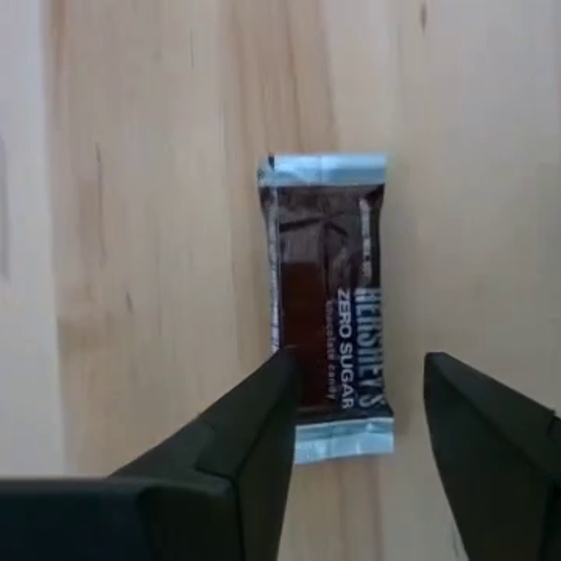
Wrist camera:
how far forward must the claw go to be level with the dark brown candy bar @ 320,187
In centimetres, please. 2.7 centimetres ahead.
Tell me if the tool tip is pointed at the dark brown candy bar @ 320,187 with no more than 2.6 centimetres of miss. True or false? False.
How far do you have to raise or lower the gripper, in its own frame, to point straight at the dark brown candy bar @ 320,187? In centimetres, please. Shift 3.6 centimetres up.
